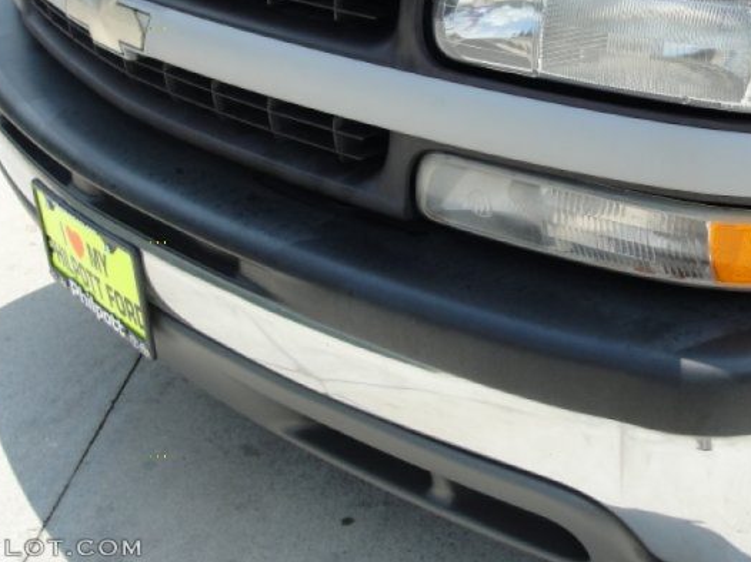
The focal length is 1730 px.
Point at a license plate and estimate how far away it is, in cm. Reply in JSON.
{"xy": [96, 270], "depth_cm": 236.2}
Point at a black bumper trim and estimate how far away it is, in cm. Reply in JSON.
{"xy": [494, 280], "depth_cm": 191.2}
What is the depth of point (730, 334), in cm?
181.8
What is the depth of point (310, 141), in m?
2.108
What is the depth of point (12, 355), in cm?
298.9
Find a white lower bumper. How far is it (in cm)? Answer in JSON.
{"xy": [601, 457], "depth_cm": 187.9}
